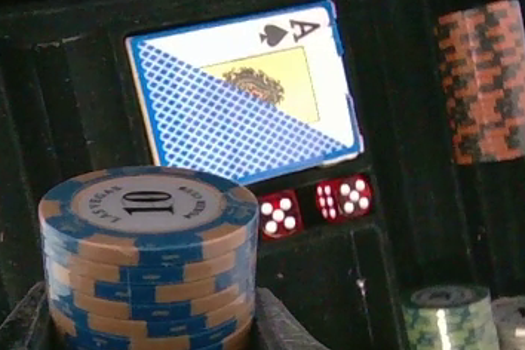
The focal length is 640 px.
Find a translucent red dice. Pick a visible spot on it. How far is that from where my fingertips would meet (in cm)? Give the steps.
Where the fingertips would meet: at (161, 303), depth ≈ 14.9 cm
Translucent red dice: at (344, 195), depth ≈ 27.1 cm
Forward = object depth - fingertip depth = 27.1 - 14.9 = 12.2 cm
Right of the fingertips ≈ 7.6 cm
Down from the fingertips ≈ -3.1 cm
Total distance = √(forward² + right² + down²) = √(12.2² + 7.6² + (-3.1)²) = 14.7 cm
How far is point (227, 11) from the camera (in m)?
0.250
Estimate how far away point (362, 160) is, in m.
0.275
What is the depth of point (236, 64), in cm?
25.1
